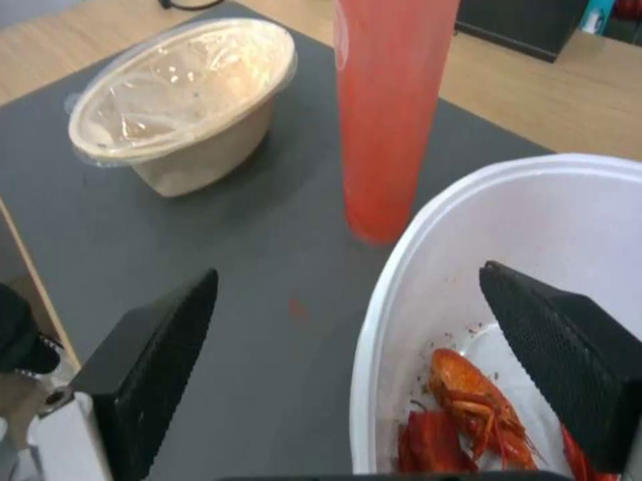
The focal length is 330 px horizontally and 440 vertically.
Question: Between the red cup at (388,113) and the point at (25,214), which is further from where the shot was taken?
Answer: the point at (25,214)

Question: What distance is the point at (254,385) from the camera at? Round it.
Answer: around 23 cm

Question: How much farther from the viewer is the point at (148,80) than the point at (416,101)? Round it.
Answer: around 13 cm

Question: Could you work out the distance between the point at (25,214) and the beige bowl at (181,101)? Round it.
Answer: around 17 cm

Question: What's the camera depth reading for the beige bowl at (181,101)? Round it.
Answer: around 34 cm

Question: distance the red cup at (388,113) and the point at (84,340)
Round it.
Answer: around 26 cm

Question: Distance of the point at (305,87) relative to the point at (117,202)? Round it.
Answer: around 24 cm

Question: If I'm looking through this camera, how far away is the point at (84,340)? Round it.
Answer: around 25 cm

